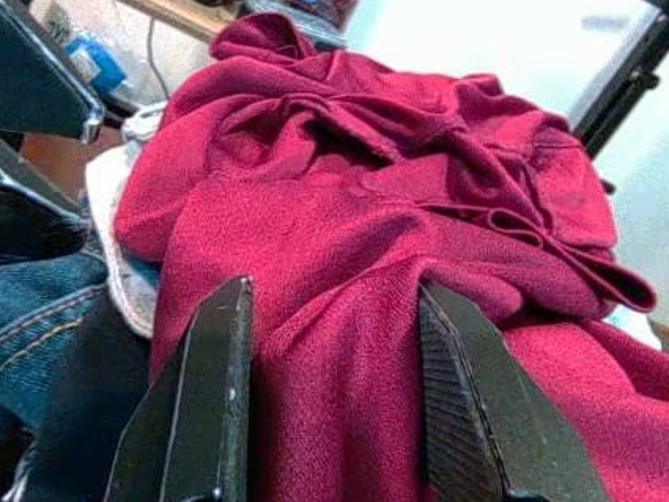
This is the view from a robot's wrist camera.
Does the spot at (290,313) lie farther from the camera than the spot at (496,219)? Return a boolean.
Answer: False
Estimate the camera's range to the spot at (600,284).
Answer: Around 18.2 cm
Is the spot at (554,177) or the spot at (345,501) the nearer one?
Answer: The spot at (345,501)
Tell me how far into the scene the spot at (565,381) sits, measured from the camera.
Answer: Around 12.8 cm
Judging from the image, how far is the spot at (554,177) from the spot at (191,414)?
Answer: Around 30.8 cm
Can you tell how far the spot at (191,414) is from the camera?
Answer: Around 7.4 cm
